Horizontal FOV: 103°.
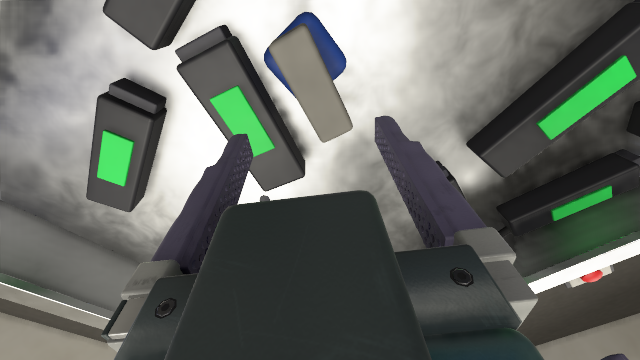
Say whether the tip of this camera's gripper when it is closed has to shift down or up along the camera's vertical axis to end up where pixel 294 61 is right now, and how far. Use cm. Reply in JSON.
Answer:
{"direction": "up", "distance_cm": 10.9}

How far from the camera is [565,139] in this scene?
460mm

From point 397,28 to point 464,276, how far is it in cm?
37.5

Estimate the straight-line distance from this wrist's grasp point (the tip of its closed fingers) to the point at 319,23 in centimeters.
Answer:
22.3

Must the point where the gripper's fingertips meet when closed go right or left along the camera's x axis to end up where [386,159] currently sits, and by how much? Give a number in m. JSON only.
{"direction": "right", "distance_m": 0.041}

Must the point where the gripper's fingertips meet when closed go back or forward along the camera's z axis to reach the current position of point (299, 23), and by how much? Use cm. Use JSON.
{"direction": "forward", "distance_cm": 14.5}

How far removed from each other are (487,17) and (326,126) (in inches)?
10.31

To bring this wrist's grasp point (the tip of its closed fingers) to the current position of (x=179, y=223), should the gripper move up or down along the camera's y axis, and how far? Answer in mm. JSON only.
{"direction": "down", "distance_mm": 45}

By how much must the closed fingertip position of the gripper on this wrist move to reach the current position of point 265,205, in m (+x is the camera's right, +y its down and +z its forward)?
(-0.006, 0.033, -0.116)

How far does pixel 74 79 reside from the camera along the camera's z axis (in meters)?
0.363

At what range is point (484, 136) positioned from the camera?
42.4 centimetres

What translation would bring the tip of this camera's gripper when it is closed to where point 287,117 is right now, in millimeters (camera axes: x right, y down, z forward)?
(-47, -73, 245)

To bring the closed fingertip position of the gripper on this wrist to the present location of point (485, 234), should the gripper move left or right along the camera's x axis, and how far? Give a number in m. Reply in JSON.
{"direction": "right", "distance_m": 0.054}

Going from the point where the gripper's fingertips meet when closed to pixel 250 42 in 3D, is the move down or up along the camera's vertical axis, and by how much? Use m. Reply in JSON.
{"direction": "up", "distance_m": 0.159}

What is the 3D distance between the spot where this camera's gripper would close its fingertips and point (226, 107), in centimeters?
22.3

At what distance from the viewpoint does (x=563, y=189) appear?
487 mm

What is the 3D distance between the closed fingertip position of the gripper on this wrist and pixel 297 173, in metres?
0.251

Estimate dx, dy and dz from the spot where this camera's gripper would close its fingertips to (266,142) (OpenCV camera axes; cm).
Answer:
(-7.3, -2.7, 20.7)

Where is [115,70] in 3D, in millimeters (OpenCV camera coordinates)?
(-288, -154, 359)

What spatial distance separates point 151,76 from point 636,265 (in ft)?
10.894
